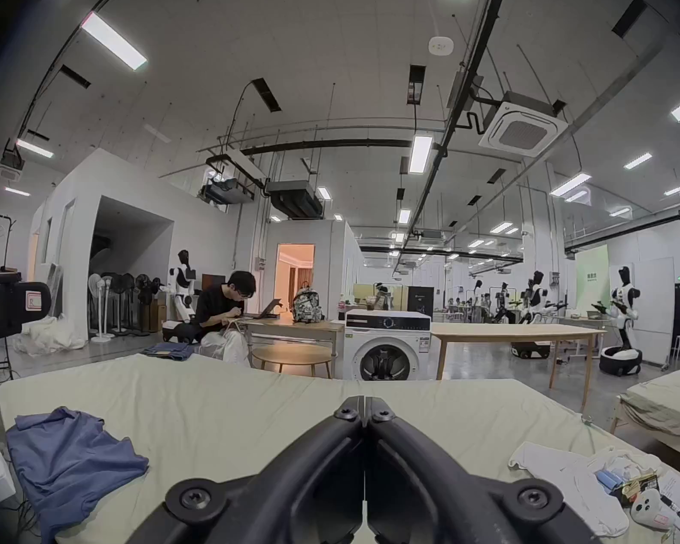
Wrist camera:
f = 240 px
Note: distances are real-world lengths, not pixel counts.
Point column 488, row 471 and point column 295, row 86: distance?
=> Around 625.4 centimeters.
Point column 398, row 383 and point column 449, row 419: distance?
=> Around 39.3 centimeters.
Point column 266, row 225 and point column 454, row 95: distance?
=> Around 611.4 centimeters.
Does the camera see point column 454, row 95 at a greater distance than point column 493, row 424?
=> Yes.
Depth to point column 449, row 419, please.
=> Around 64.2 centimeters.
